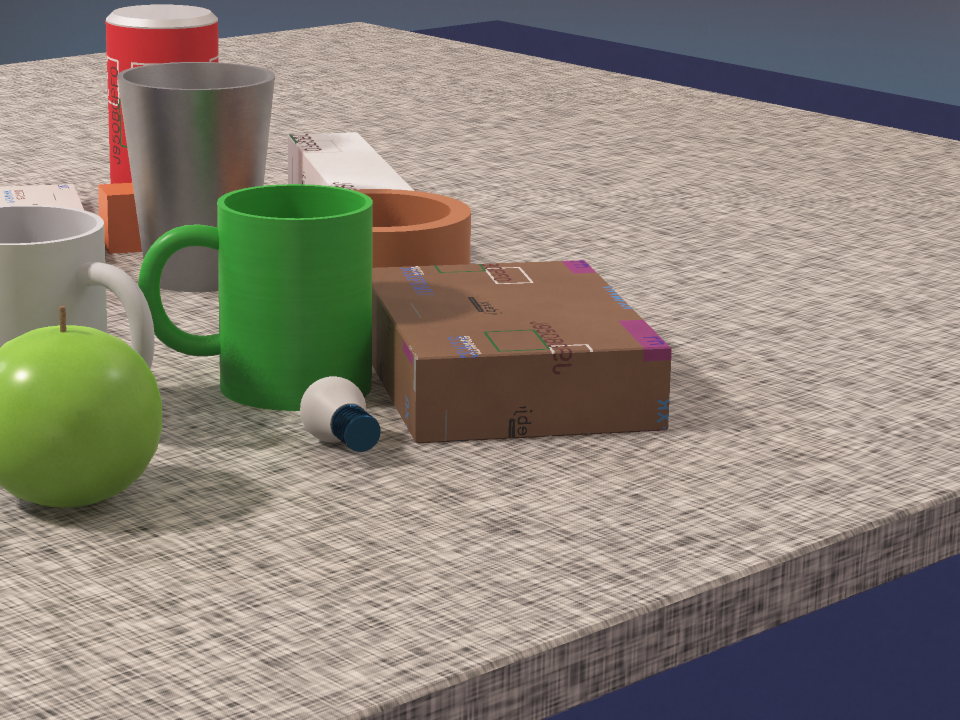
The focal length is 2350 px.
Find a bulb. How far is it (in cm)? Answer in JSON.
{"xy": [339, 414], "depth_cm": 100.0}
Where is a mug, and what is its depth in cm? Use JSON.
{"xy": [280, 291], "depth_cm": 105.0}
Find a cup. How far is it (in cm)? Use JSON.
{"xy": [193, 151], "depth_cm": 122.3}
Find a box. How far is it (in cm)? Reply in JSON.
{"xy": [515, 352], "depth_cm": 102.4}
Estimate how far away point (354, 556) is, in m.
0.90
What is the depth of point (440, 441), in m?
1.03
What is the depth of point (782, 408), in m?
1.08
